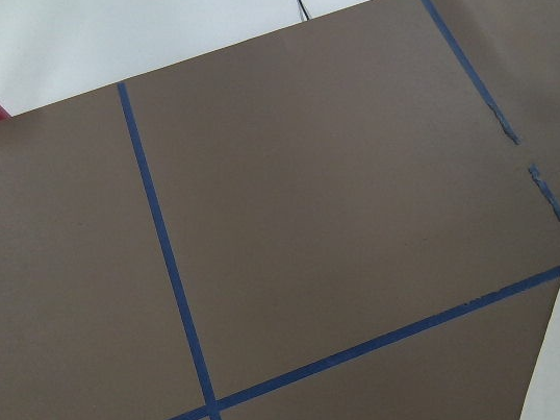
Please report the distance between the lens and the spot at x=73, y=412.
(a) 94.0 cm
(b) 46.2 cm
b

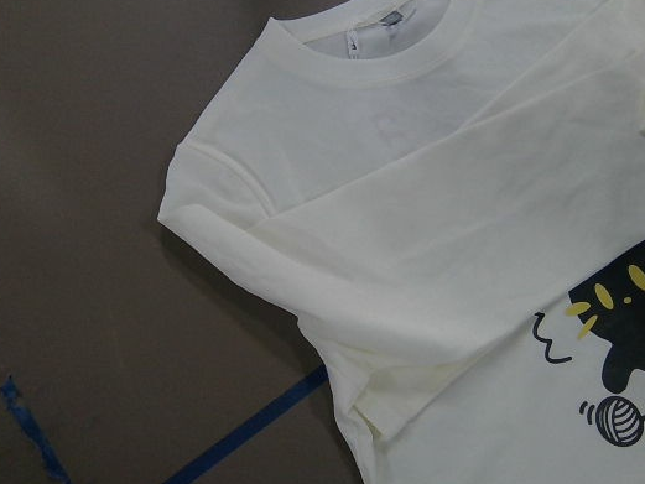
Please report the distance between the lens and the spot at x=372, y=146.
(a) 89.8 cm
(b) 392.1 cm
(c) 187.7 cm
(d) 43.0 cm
d

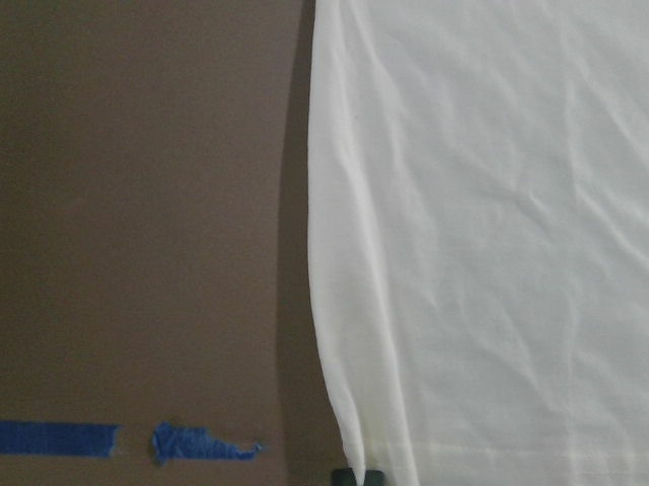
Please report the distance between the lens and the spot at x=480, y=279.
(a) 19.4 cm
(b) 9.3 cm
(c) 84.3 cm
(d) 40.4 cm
a

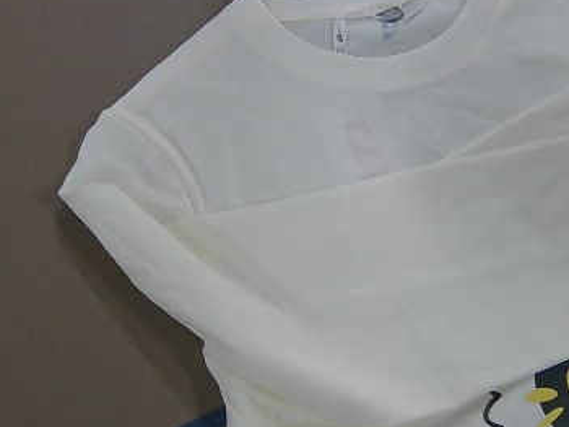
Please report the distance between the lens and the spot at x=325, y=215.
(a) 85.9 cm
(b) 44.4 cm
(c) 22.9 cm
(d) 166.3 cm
b

